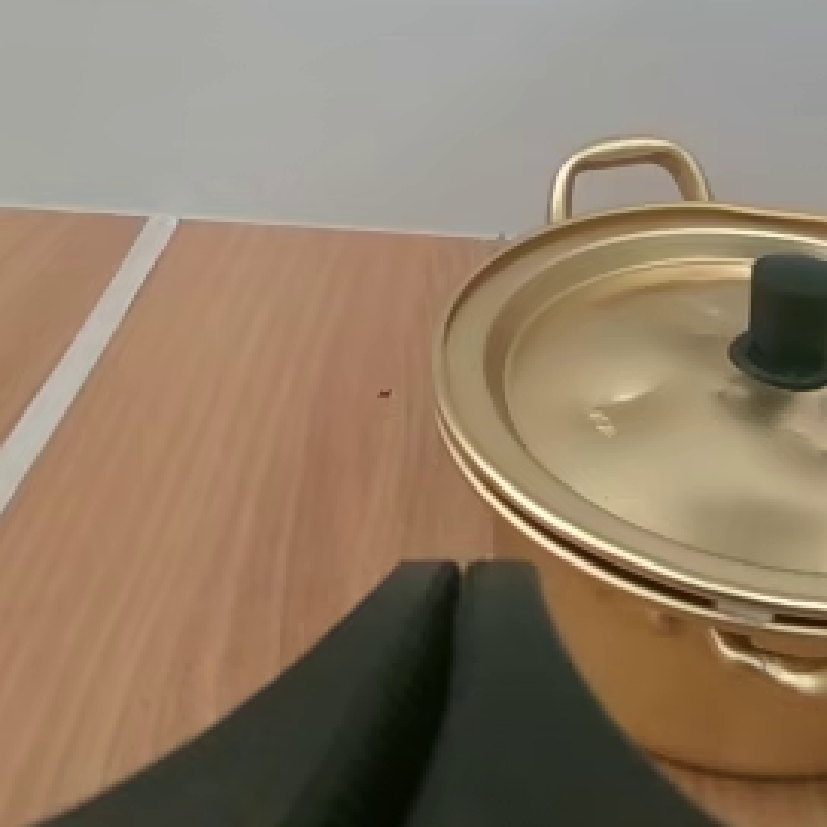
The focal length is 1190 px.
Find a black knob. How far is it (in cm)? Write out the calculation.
Pixel: (785, 351)
Endpoints: (786, 387), (791, 256)
Size in pixels = √((791 − 786)² + (387 − 256)²) = 131 px
Physical size ≈ 3.1 cm
Distance from the camera = focal length × physical size / size in pixels = 1190 × 3.1 / 131 = 28.2 cm
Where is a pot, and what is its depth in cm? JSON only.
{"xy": [810, 472], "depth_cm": 25.5}
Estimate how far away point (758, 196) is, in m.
0.487
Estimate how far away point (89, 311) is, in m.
0.425
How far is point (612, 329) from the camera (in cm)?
30.3
